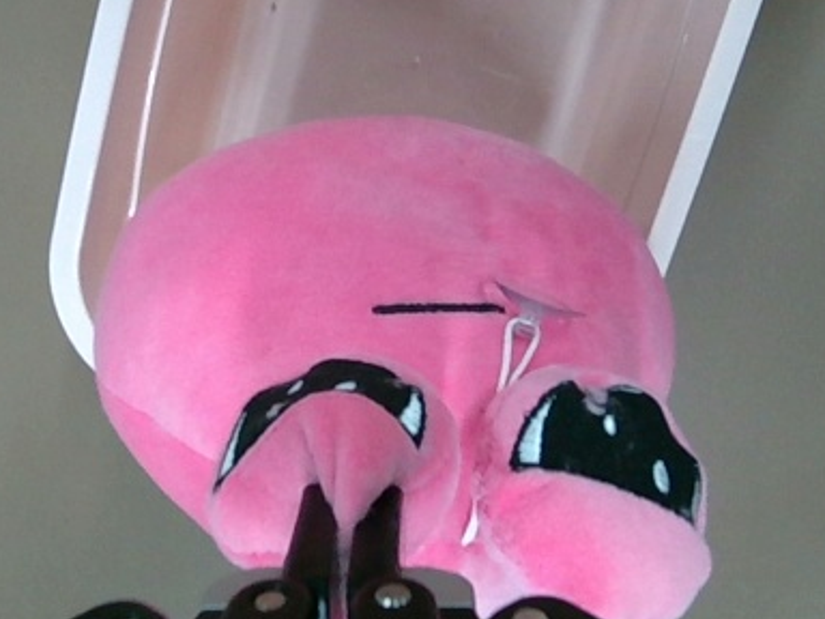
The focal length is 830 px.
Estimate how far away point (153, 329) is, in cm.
21.6
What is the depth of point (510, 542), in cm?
16.9
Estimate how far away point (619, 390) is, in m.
0.188
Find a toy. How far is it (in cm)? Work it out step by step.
Position in the image: (355, 306)
Opposite edges: (102, 296), (667, 407)
Size in pixels = √((667 − 102)² + (407 − 296)²) = 576 px
Real size ≈ 15.2 cm
Distance from the camera = focal length × real size ÷ size in pixels = 830 × 15.2 ÷ 576 = 21.9 cm
